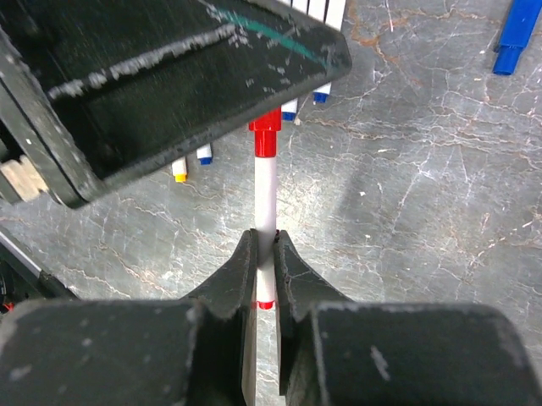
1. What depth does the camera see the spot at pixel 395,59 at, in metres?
About 0.183 metres
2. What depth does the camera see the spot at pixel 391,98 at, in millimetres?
About 186 millimetres
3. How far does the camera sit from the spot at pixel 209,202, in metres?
About 0.241 metres
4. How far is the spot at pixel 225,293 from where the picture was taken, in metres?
About 0.079 metres
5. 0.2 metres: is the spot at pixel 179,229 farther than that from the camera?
Yes
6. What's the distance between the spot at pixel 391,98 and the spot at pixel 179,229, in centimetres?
About 17.4 centimetres
